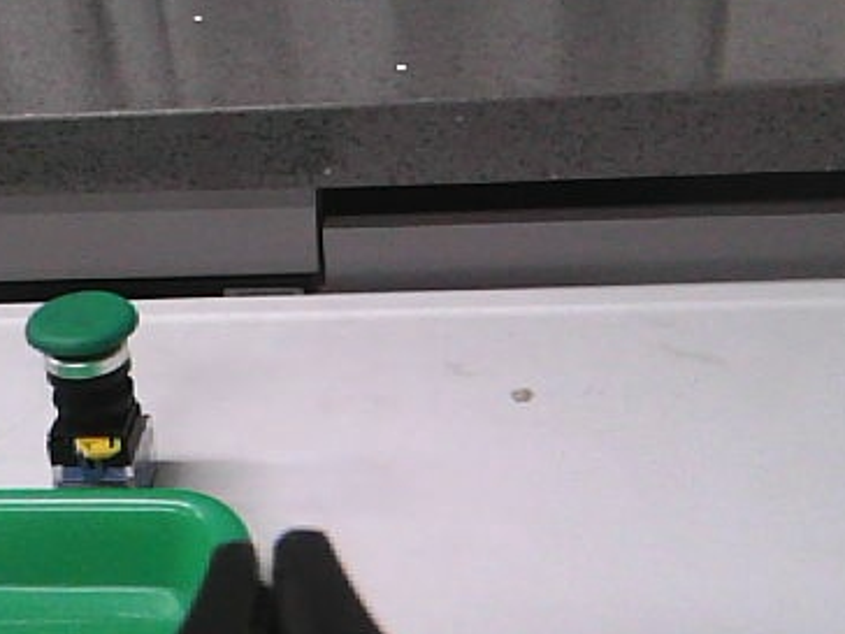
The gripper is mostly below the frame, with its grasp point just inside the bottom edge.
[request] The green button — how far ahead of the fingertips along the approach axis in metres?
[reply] 0.259
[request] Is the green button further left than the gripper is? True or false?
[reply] True
